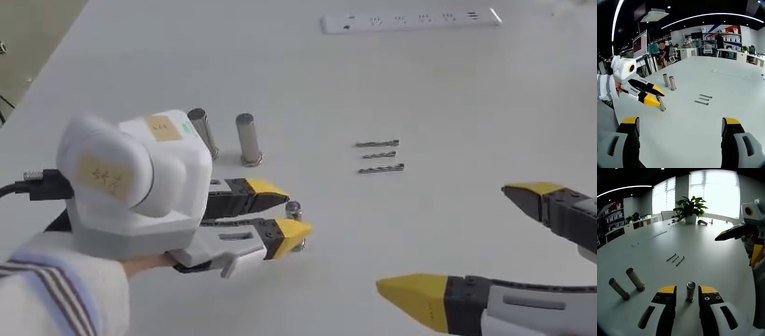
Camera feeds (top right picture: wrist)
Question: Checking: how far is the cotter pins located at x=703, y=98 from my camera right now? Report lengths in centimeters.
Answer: 26.4 cm

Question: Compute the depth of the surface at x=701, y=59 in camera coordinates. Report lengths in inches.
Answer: 32.9 in

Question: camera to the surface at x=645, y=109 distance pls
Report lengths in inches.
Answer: 9.7 in

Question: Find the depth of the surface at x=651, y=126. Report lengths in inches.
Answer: 7.2 in

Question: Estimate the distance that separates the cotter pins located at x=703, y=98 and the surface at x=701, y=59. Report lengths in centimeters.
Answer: 68.7 cm

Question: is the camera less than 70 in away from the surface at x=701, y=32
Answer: no

